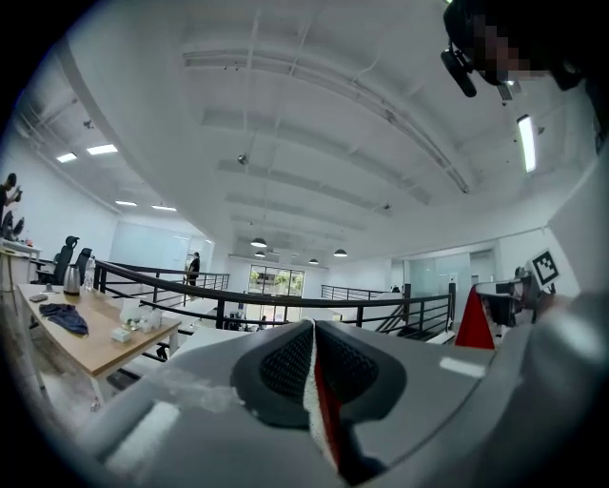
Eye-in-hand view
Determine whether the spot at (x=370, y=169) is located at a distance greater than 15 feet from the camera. no
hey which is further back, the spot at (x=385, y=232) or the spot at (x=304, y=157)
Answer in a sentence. The spot at (x=385, y=232) is more distant.
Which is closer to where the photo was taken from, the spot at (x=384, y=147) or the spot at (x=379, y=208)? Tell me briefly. The spot at (x=384, y=147), it seems.
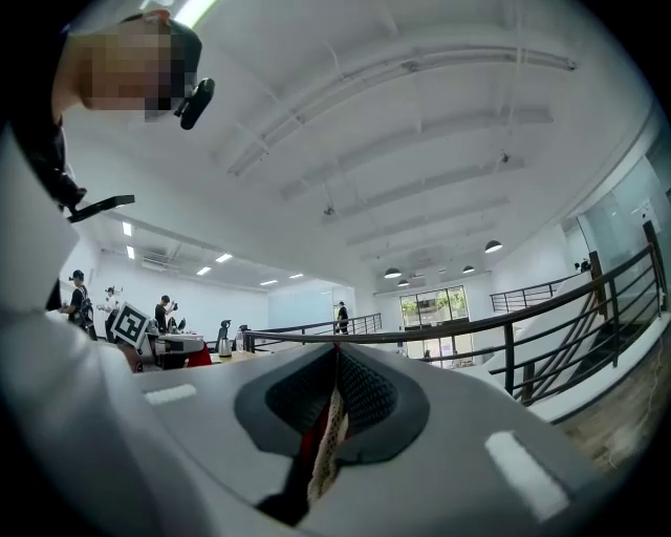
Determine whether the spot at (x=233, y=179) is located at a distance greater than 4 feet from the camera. yes
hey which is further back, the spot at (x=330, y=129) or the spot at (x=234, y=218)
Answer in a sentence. The spot at (x=234, y=218) is more distant.
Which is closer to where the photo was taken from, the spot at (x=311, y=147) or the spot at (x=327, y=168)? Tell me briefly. The spot at (x=311, y=147), it seems.
